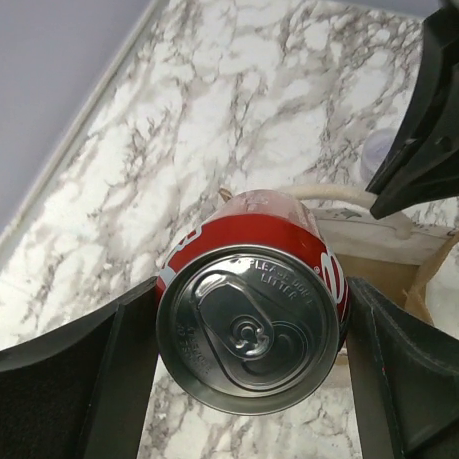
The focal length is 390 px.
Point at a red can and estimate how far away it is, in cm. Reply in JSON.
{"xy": [253, 286], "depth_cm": 11.2}
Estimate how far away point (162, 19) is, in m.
0.654
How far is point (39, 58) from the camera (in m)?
0.537
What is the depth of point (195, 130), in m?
0.574
